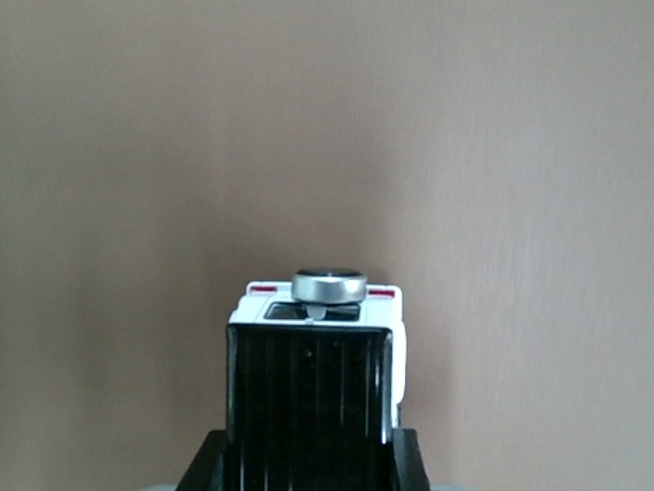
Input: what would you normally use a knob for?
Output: gripping to pull or turn something
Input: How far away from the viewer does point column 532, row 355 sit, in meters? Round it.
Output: 0.18
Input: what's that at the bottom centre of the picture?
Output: It's a glossy black part with ridges running along it, probably part of the gripper.
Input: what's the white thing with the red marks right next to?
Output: It's right next to the black ribbed part.
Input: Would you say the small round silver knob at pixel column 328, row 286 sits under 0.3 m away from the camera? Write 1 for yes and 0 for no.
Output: 1
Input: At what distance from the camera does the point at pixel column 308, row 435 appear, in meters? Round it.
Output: 0.13
